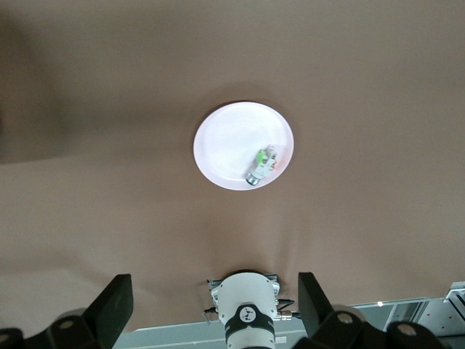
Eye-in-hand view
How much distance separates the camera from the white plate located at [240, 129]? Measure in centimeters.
About 51.0 centimeters from the camera.
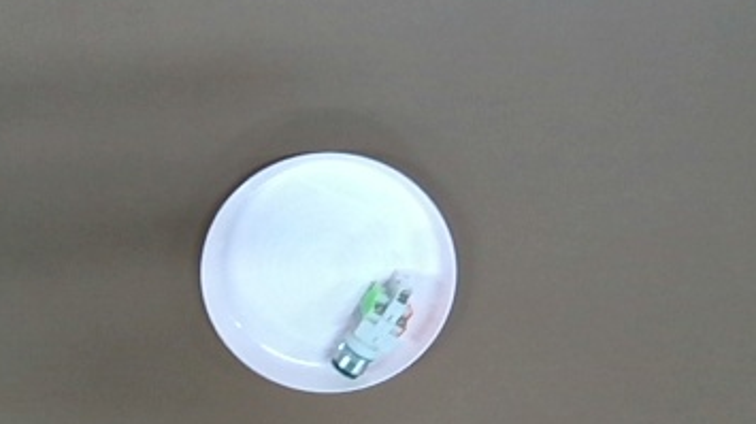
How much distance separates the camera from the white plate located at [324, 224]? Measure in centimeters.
About 59.9 centimeters from the camera.
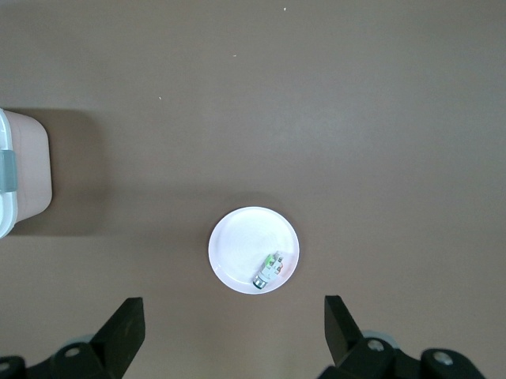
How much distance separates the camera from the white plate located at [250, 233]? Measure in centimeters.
About 62.8 centimeters from the camera.
